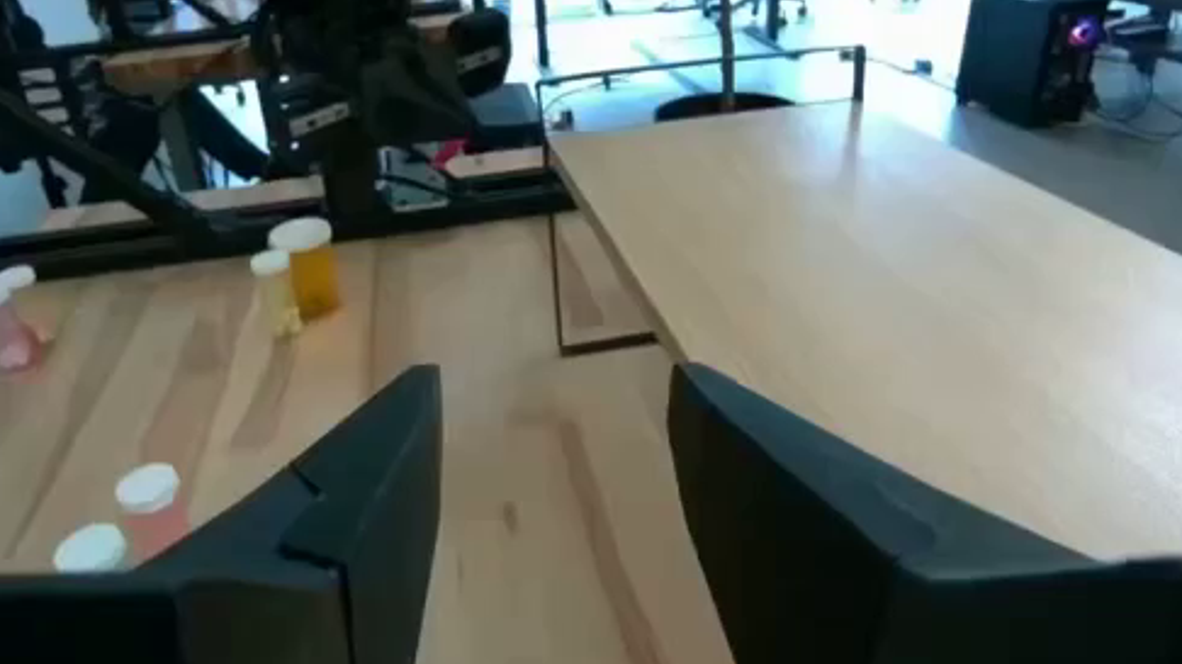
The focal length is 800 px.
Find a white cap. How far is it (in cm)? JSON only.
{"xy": [91, 553], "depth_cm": 32.0}
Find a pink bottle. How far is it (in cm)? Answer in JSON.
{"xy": [20, 349], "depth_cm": 57.1}
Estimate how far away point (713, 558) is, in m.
0.090
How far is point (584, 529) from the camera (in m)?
0.387
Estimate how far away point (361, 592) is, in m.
0.064
